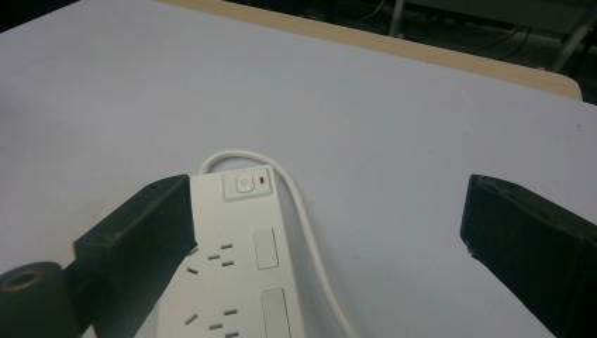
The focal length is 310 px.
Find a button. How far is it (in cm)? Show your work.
Pixel: (272, 297)
Opposite edges: (263, 315), (286, 312)
Size in the image = √((286 − 263)² + (315 − 312)²) = 23 px
True size ≈ 1.4 cm
Depth = focal length × true size ÷ size in the image = 310 × 1.4 ÷ 23 = 18.9 cm
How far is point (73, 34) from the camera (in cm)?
47.0
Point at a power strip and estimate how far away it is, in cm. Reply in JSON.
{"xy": [231, 296], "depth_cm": 19.1}
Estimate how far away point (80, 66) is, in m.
0.41
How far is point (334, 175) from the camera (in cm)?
28.5
